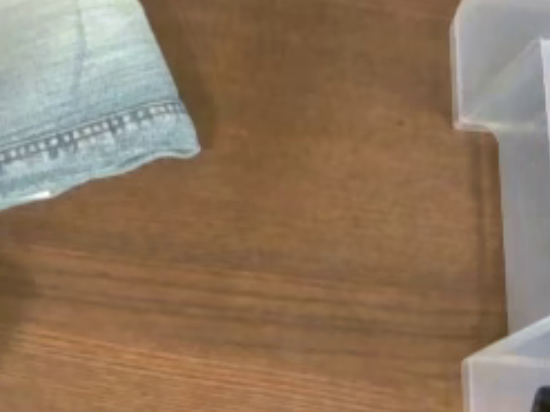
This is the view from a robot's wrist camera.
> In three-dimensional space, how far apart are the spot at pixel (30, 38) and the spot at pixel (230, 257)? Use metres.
roughly 0.13 metres
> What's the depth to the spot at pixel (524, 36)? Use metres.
roughly 0.28 metres
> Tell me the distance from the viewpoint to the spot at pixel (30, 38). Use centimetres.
roughly 29 centimetres
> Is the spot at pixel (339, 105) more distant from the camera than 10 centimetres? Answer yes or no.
yes
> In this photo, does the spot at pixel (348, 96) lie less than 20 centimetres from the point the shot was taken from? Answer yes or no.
no
